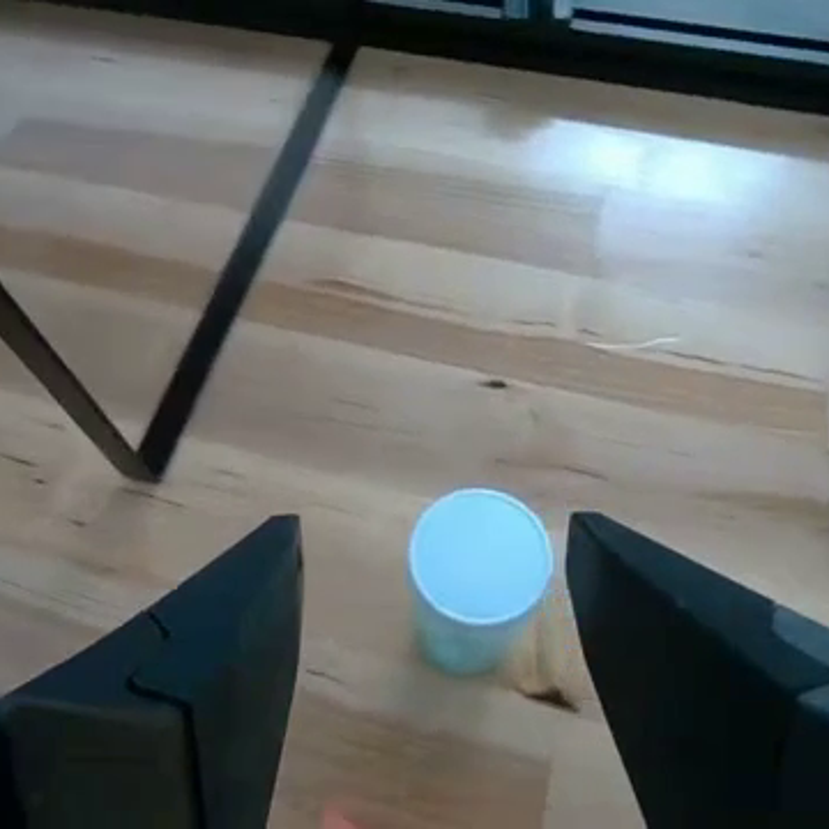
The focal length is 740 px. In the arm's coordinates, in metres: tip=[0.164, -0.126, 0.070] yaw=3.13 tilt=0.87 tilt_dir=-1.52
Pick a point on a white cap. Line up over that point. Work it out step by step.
White cap: at (482, 583)
Spot straight below the gripper: (448, 594)
Error right in the picture ≈ 0.006 m
Error up in the picture ≈ 0.002 m
Picture right, in the arm's axes = (cos(yaw), sin(yaw)) = (cos(3.13), sin(3.13)) = (-1.000, 0.012)
Picture up, in the arm's axes = (-sin(yaw), cos(yaw)) = (-0.012, -1.000)
Move = error right × picture right + error up × picture up = 0.006 × (-1.000, 0.012) + 0.002 × (-0.012, -1.000) = (-0.006, -0.002) m
Goal = tip + move = (0.164, -0.126) + (-0.006, -0.002) = (0.158, -0.128) m
Length of the move = √((-0.006)² + (-0.002)²) = 0.006 m
Already lined up (within 0.02 m)? 0.006 < 0.02, so yes
